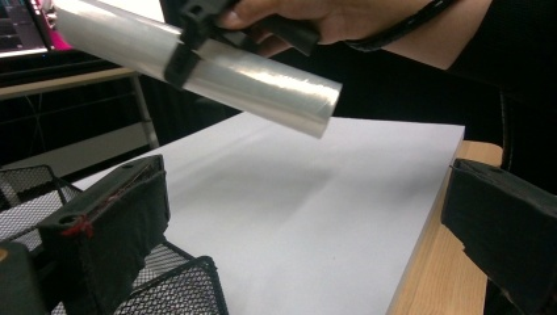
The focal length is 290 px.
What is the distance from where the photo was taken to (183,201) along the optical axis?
379 mm

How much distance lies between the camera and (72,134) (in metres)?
1.447

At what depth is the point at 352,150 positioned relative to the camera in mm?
464

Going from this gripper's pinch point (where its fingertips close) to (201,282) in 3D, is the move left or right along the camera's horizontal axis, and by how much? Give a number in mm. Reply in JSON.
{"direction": "left", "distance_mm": 56}

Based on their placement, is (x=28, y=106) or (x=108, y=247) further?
(x=28, y=106)

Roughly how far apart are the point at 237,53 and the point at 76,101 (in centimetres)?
151.7

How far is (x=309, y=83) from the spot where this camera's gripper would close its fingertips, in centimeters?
17.7

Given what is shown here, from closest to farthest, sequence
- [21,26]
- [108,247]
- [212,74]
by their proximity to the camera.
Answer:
[108,247]
[212,74]
[21,26]

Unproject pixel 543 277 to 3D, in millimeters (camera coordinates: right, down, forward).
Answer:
(58, 26, 62)

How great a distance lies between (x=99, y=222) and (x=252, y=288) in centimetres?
20.0

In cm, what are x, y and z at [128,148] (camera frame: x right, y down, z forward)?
(-81.3, -4.8, 153.3)

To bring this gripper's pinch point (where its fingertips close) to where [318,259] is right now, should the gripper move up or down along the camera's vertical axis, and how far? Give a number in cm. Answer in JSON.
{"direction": "down", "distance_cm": 8.4}

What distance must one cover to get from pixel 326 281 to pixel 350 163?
0.222 m

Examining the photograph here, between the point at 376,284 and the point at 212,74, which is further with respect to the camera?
the point at 212,74

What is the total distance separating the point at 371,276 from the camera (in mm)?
232

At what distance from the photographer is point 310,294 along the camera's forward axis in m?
0.223

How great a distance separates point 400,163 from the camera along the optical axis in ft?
1.325

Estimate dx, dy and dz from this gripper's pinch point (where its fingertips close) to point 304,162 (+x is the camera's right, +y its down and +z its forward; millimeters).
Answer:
(30, -1, 331)

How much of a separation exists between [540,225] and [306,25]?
0.259 meters

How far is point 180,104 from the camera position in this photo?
5.973 ft

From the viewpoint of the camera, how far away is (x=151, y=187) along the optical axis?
3.15 inches

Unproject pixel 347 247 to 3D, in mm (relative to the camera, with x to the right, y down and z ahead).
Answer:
(64, 84, 266)

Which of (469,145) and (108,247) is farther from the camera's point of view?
(469,145)

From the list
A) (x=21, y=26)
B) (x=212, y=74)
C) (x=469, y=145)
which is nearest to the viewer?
(x=212, y=74)

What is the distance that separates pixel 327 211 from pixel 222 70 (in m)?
0.186

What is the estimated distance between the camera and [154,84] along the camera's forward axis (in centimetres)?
169.0

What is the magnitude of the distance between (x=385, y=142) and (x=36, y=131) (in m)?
1.609
